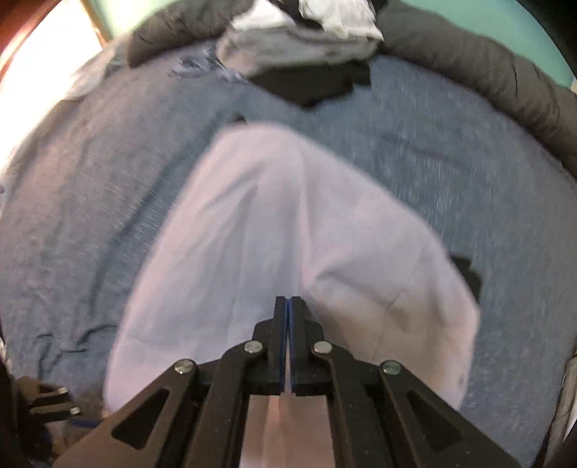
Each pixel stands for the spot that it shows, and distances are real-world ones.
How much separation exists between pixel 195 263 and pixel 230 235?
31 mm

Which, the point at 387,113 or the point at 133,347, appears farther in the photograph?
the point at 387,113

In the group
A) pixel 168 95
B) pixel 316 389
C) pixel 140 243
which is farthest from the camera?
pixel 168 95

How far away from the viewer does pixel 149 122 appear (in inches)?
11.07

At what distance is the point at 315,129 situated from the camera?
243 millimetres

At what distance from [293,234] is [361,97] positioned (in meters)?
0.278

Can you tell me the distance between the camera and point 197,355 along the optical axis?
0.132m

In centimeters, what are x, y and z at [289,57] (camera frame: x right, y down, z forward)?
(0.2, -32.3, 27.2)

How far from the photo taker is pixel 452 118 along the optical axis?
0.824 feet

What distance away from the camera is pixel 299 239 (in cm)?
13.7

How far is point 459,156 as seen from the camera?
21.9cm

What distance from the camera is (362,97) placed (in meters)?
0.269

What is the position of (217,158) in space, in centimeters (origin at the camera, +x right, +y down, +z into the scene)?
(-5.6, -7.1, 16.0)

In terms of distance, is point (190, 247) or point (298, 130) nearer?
point (190, 247)

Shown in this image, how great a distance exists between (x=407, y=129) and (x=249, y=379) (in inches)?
12.63

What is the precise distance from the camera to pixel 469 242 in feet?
0.579

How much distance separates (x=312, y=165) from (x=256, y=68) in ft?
0.977
